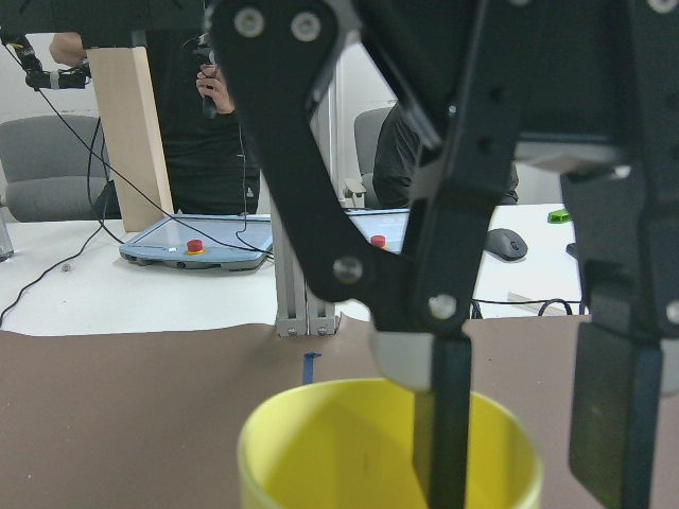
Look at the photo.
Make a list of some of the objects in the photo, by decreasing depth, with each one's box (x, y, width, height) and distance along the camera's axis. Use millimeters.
1. gray office chair: [0, 116, 106, 106]; 2053 mm
2. gray office chair: [354, 107, 37, 102]; 1974 mm
3. wooden board: [87, 47, 87, 184]; 1030 mm
4. blue tablet device: [119, 214, 154, 56]; 1019 mm
5. black computer mouse: [485, 228, 43, 33]; 987 mm
6. blue tape strip: [301, 352, 20, 33]; 499 mm

